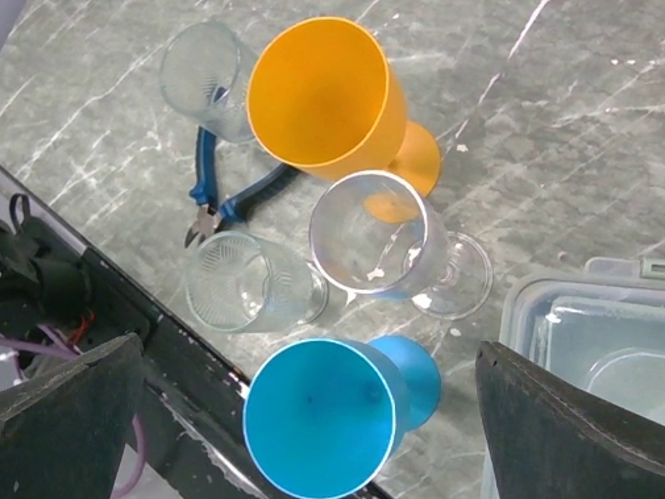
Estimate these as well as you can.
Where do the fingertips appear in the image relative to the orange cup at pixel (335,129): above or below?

Below

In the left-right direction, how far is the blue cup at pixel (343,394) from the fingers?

Right: 16 millimetres

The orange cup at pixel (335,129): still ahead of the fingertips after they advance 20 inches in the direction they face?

No

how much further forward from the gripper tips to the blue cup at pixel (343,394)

About 110 millimetres

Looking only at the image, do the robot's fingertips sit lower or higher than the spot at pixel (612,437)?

Higher

